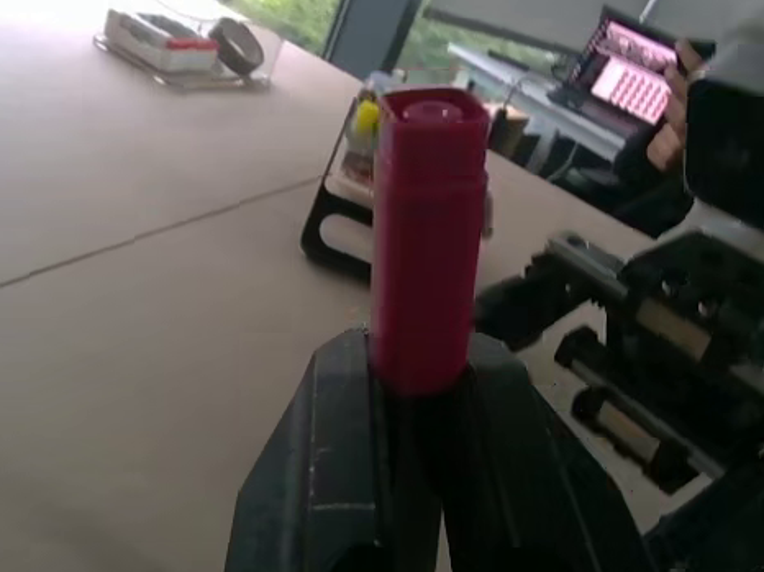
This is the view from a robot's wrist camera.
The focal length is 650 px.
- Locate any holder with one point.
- (354,215)
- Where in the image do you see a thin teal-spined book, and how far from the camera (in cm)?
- I can't tell, because I don't see any thin teal-spined book.
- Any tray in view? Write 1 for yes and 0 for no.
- 1
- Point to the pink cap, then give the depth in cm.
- (427,241), 7.2 cm
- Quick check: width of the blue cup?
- I can't tell, because I don't see any blue cup.
